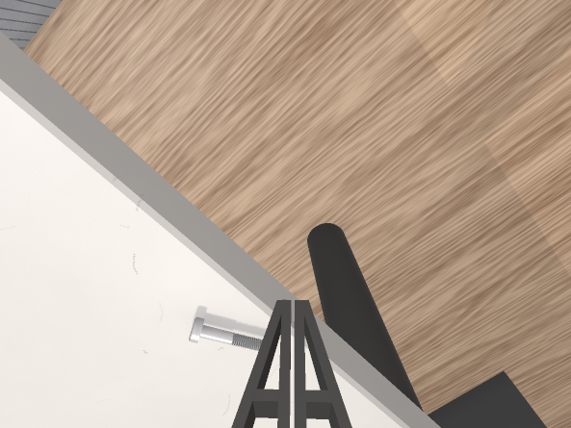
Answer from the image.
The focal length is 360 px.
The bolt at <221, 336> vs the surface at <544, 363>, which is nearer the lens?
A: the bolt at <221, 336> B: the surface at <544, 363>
A: the bolt at <221, 336>
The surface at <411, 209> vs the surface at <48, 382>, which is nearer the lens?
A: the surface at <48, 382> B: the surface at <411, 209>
A: the surface at <48, 382>
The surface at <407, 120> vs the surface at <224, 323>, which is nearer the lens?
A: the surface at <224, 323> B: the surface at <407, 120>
A: the surface at <224, 323>
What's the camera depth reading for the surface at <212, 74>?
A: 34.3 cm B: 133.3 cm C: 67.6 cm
C: 67.6 cm
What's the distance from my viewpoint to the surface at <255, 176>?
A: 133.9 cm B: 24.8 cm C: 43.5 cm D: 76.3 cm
D: 76.3 cm
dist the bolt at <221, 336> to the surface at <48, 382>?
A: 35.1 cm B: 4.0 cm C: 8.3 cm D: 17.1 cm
C: 8.3 cm
